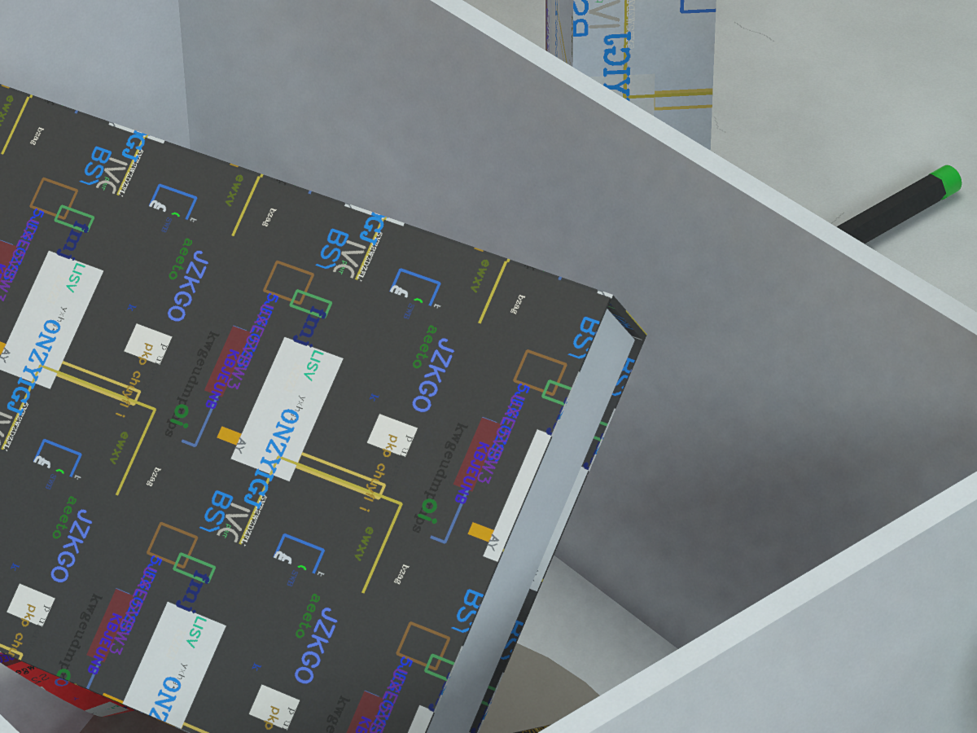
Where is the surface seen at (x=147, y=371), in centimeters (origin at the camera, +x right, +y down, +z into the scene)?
(-8.2, 0.1, 75.8)

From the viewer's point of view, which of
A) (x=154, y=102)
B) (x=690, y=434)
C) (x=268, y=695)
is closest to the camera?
(x=268, y=695)

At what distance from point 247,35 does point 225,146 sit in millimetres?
50

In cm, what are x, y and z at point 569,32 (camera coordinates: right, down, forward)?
(2.3, -9.6, 90.2)

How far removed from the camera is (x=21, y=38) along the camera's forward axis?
0.947 meters

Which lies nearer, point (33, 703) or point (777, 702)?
point (777, 702)

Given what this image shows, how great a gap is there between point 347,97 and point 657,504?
15.4cm

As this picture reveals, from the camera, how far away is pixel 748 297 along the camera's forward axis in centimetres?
80.8

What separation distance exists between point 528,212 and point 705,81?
70 mm

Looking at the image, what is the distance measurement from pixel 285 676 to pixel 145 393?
0.080m

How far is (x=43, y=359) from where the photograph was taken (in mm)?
768

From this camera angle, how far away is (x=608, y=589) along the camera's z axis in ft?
3.020

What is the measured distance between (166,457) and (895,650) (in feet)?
0.588

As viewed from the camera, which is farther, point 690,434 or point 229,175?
point 690,434

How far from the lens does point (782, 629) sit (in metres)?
0.667

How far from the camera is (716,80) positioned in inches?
45.43

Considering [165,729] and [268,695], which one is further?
[165,729]

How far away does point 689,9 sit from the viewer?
88.7 centimetres

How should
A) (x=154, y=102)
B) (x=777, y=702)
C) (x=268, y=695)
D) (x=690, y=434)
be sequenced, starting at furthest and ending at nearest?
(x=154, y=102) > (x=690, y=434) > (x=268, y=695) > (x=777, y=702)

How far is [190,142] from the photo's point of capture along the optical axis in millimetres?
1013

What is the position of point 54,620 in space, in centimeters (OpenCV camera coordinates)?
(-10.3, 6.0, 74.7)

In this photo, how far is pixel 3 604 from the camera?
752 mm

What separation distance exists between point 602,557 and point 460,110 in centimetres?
13.9
